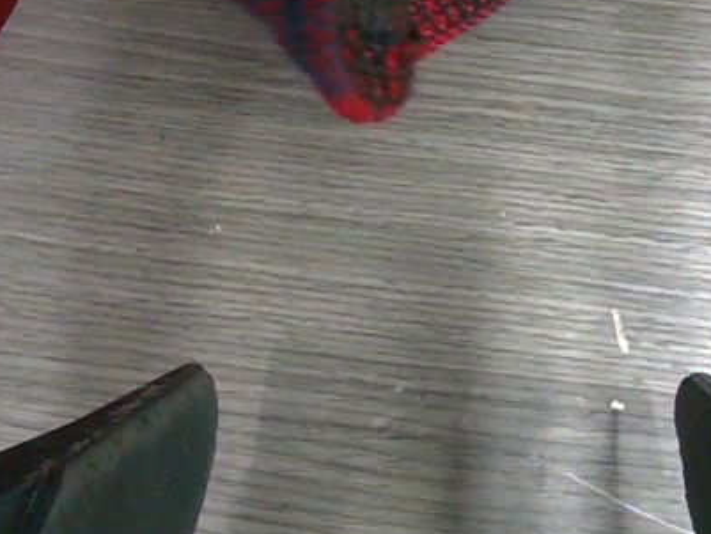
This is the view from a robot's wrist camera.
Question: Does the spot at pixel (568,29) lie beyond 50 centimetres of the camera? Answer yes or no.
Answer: no

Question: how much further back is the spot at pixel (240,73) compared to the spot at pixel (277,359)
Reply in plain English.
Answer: The extra depth of the spot at pixel (240,73) over the spot at pixel (277,359) is 2.9 centimetres.

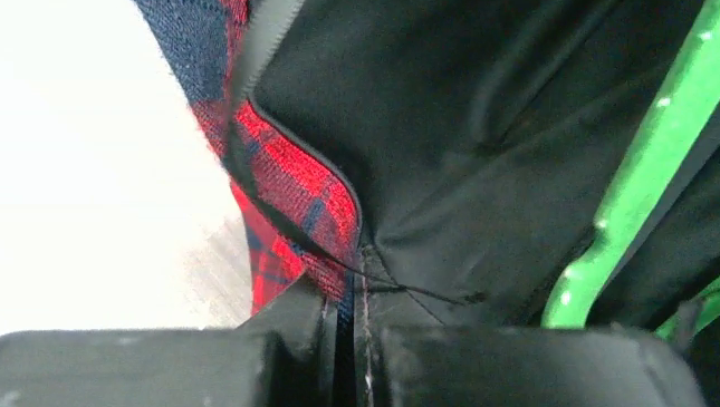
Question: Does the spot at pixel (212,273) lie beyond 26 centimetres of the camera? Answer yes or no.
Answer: yes

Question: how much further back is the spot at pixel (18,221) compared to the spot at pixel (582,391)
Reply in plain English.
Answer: The extra depth of the spot at pixel (18,221) over the spot at pixel (582,391) is 33.3 centimetres.

